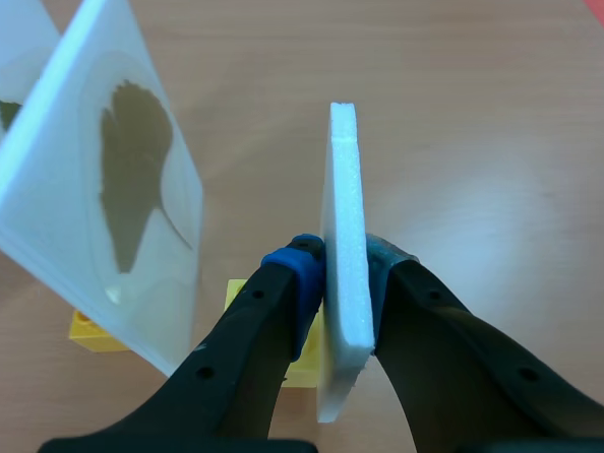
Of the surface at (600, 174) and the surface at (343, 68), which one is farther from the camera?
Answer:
The surface at (343, 68)
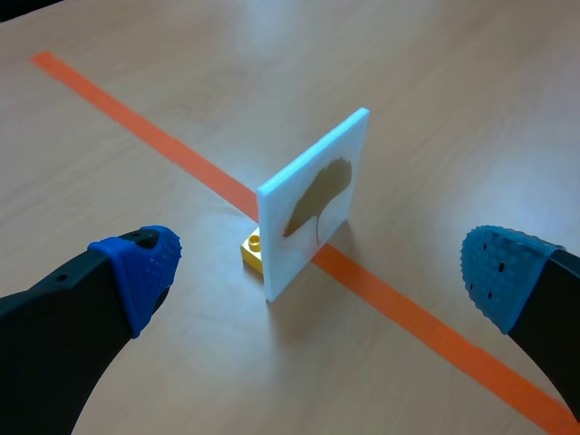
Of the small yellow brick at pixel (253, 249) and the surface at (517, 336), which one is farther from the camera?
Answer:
The small yellow brick at pixel (253, 249)
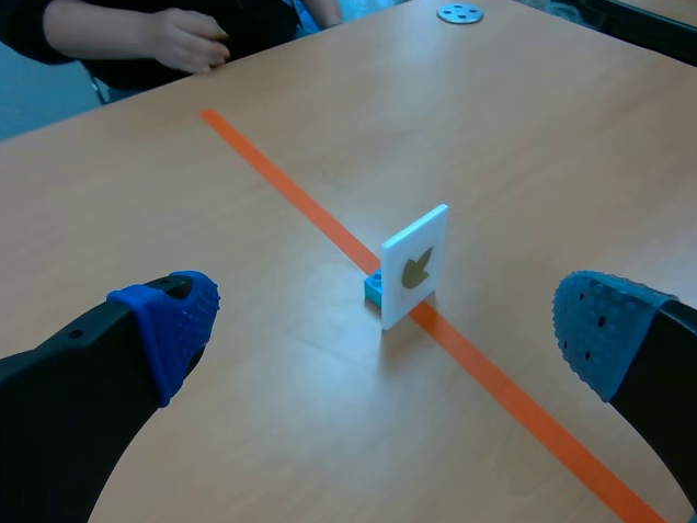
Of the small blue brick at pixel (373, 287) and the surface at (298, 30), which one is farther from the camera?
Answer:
The surface at (298, 30)
